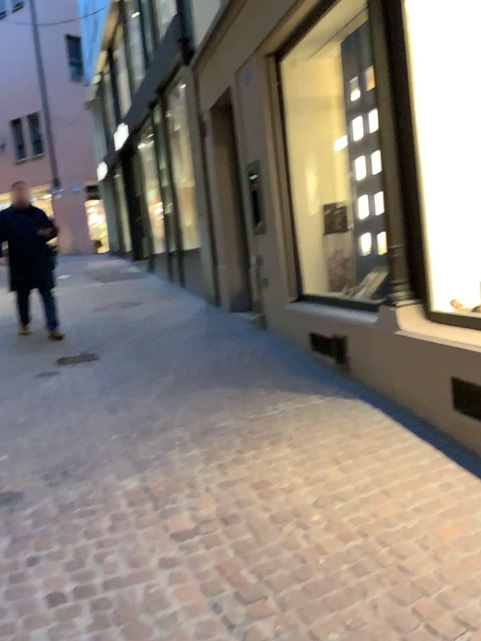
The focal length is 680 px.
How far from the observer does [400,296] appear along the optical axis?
397cm

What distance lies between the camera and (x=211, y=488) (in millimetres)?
3142

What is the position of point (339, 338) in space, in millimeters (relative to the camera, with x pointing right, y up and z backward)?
(692, -126, -4784)

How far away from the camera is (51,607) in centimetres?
225

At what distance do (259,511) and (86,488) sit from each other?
90 cm

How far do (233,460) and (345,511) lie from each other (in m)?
0.80

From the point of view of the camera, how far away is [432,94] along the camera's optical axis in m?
3.71

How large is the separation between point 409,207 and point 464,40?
0.91 m

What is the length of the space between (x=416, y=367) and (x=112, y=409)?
6.61ft

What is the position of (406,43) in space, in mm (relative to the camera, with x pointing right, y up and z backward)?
(874, 1454, -3639)

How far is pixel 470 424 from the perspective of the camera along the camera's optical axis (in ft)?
10.3

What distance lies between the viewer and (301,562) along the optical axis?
2.46m

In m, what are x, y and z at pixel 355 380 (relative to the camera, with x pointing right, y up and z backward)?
(0.76, -0.39, -4.52)

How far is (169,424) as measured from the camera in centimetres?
407

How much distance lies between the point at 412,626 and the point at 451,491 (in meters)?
0.91

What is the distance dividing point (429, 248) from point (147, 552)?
225cm

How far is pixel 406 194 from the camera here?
375cm

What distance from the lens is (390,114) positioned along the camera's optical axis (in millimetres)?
3748
